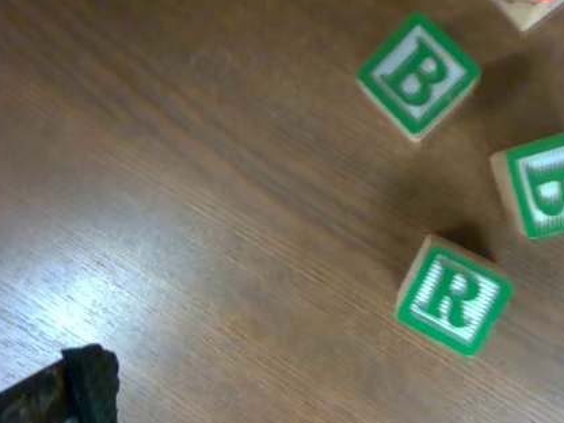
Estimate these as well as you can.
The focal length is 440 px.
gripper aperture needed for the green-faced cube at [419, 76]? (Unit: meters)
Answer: Close to 0.031 meters.
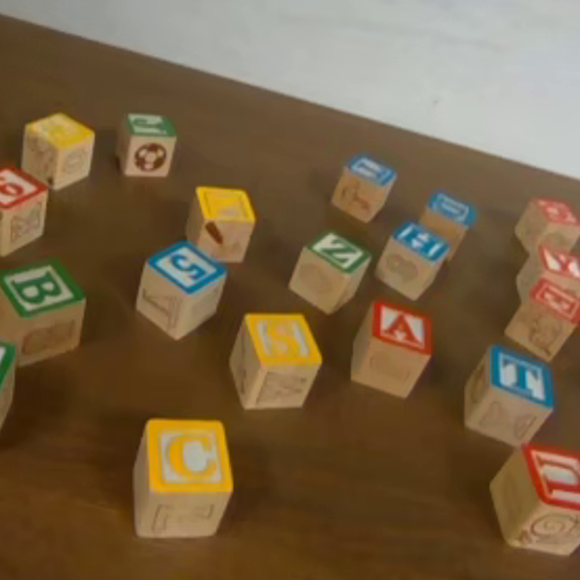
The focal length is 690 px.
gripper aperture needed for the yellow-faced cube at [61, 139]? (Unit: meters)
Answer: Close to 0.039 meters.
